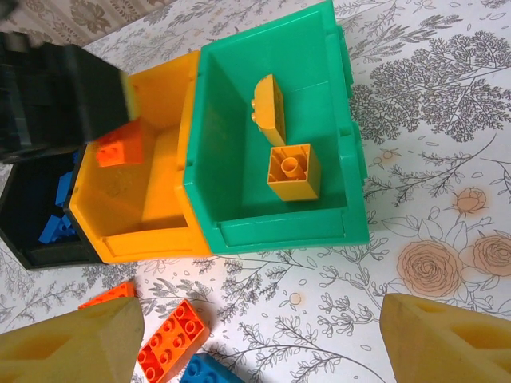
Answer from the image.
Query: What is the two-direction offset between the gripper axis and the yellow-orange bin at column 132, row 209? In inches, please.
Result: It's 5.1 inches to the left and 3.3 inches down in the gripper's frame.
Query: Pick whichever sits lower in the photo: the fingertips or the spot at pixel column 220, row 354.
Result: The spot at pixel column 220, row 354 is lower in the photo.
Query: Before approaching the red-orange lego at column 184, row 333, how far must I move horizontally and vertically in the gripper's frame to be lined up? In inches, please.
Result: The alignment correction needed for the red-orange lego at column 184, row 333 in gripper coordinates is 2.3 inches to the left and 5.3 inches down.
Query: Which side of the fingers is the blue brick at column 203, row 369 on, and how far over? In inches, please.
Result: About 1.6 inches to the left, I think.
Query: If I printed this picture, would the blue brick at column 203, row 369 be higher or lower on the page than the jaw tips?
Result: In the picture, the blue brick at column 203, row 369 appears lower than the jaw tips.
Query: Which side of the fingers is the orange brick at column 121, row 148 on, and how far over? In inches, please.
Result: About 4.0 inches to the left, I think.
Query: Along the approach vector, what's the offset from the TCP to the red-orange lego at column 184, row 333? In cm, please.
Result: Estimated 10.7 centimetres.
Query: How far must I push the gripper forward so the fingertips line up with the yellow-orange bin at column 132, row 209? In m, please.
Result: 0.217 metres along the approach axis.
